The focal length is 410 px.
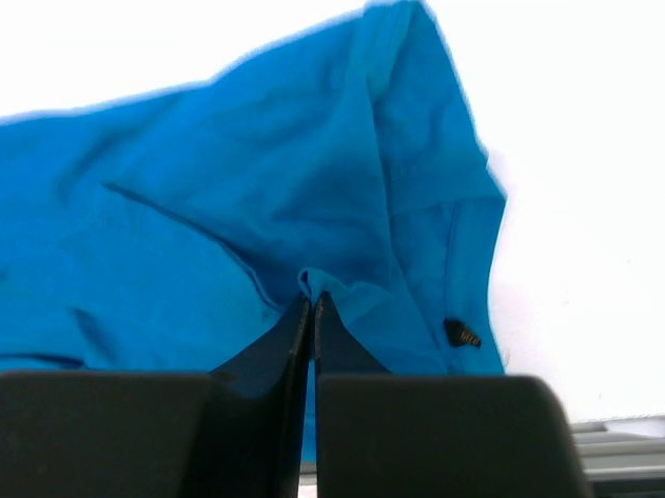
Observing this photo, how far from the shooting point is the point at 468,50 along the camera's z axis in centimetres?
17.0

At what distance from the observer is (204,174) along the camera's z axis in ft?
0.624

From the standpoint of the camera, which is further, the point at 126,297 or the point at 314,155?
the point at 126,297

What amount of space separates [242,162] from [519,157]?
12.6 centimetres

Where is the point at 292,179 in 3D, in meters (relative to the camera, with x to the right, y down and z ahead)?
(-0.018, -0.031, 0.187)

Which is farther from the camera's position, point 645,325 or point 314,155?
point 645,325

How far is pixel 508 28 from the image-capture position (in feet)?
0.547

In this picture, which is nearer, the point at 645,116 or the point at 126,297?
the point at 645,116

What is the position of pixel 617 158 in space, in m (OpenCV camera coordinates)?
(0.129, -0.041, 0.186)

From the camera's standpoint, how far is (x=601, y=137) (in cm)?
18.3

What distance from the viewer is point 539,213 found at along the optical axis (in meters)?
0.197

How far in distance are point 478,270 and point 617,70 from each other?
10.2cm

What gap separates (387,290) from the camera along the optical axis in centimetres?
20.7

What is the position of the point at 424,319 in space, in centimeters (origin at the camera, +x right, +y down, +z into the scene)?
(4.8, 3.7, 21.6)

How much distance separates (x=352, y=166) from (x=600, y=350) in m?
0.175

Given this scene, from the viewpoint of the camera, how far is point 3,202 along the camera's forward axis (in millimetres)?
198

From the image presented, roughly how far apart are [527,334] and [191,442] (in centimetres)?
22.9

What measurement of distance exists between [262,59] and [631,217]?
0.186 metres

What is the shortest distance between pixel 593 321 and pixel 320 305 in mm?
173

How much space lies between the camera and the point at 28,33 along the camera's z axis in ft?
0.565

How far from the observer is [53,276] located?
21.2cm
